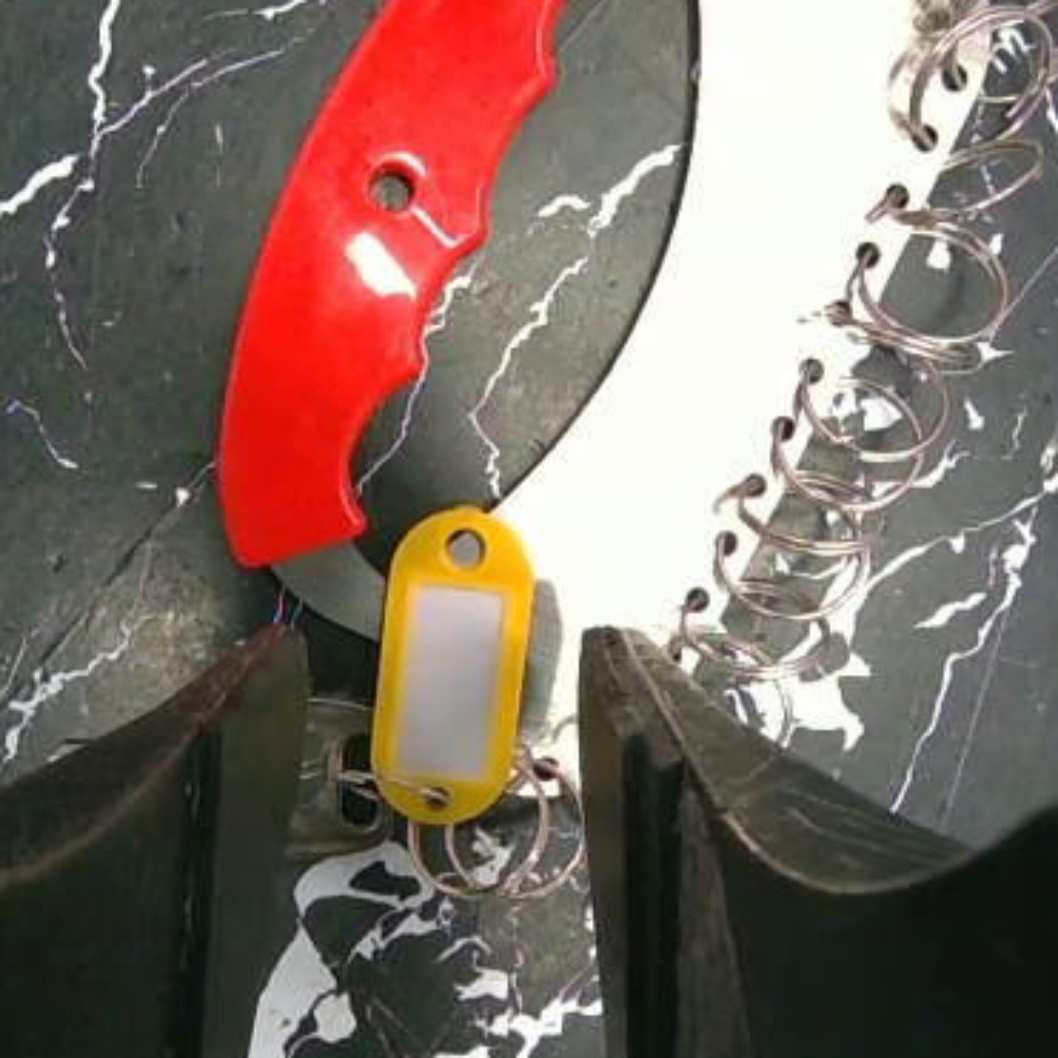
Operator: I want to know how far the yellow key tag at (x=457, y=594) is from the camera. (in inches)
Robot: 6.4 in.
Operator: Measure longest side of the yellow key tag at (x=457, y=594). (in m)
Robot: 0.047 m.
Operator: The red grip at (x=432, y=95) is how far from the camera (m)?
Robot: 0.163 m.
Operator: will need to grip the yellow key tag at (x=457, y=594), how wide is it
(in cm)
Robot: 2.1 cm.
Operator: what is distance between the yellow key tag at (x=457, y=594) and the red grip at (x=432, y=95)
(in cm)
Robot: 7.3 cm.
